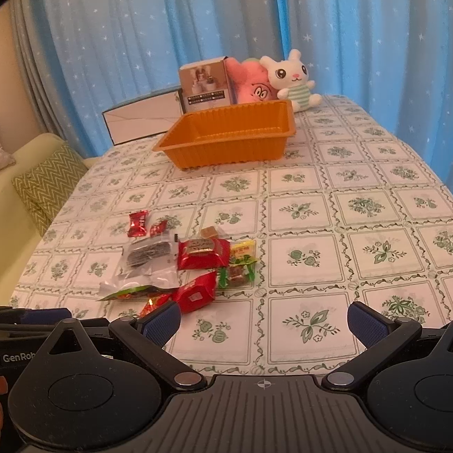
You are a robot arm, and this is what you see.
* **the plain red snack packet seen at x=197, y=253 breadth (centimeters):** 4
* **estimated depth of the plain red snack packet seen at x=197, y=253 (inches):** 12
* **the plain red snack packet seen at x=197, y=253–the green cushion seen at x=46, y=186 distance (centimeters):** 124
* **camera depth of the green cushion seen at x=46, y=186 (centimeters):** 95
